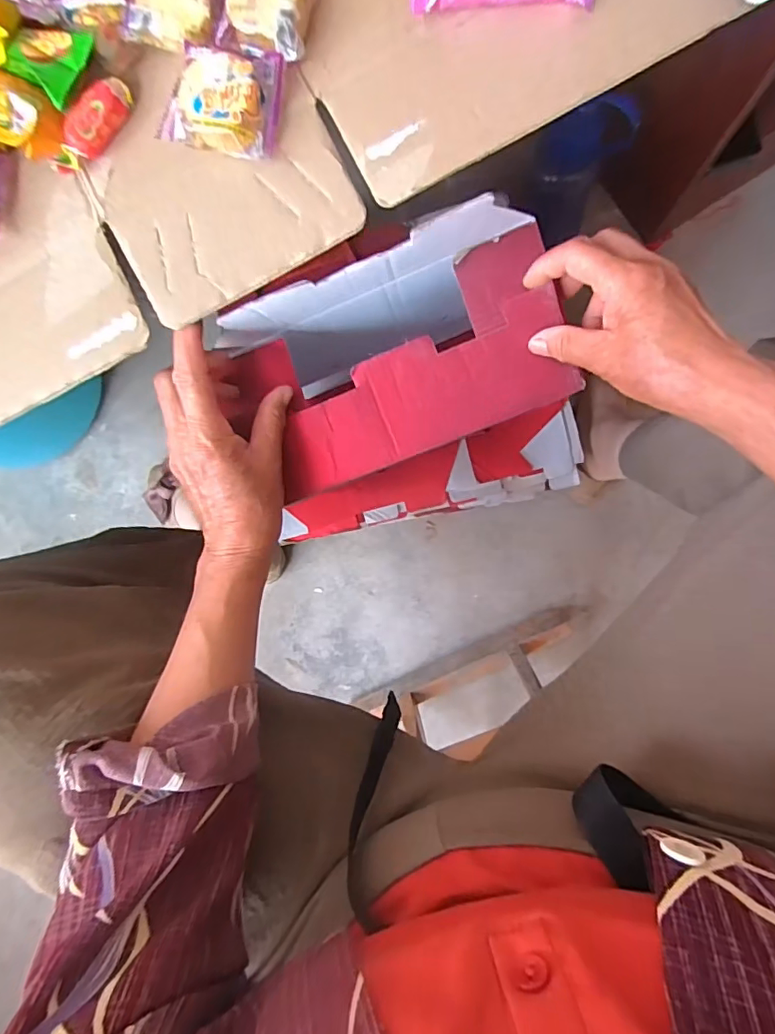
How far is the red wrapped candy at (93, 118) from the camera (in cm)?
29.6
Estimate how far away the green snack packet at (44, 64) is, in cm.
28.9
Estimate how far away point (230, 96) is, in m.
0.276
